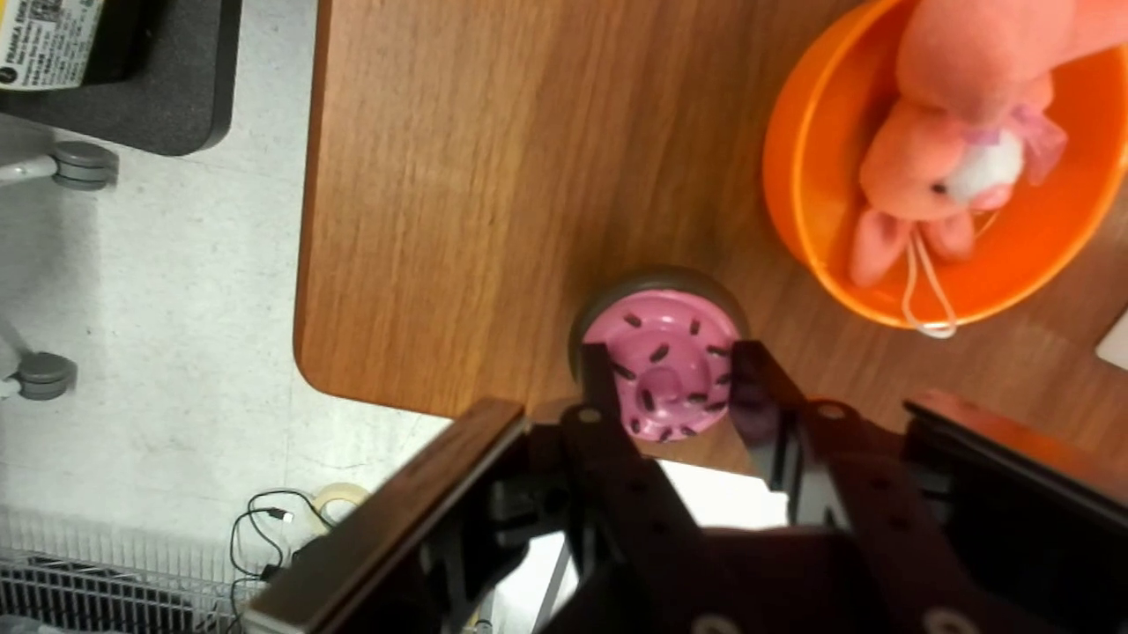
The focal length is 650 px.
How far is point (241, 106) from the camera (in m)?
0.869
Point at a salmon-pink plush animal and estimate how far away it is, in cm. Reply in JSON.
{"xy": [969, 133], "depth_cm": 13.8}
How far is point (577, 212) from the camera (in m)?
0.192
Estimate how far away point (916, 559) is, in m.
0.079
